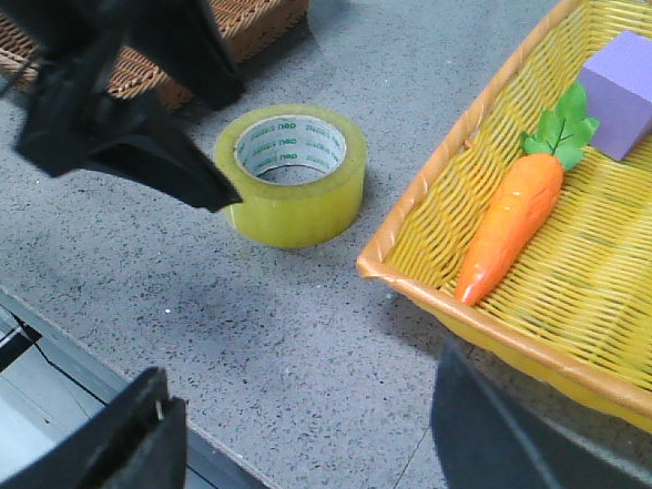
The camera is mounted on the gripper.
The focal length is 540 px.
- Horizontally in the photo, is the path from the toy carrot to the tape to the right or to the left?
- Left.
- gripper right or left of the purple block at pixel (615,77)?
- Left.
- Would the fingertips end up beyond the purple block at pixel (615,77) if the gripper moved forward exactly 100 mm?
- No.
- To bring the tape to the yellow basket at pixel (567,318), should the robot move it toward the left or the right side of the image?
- Right.
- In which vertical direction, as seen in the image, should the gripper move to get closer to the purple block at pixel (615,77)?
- Up.
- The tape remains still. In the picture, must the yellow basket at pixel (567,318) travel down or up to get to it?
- Up.
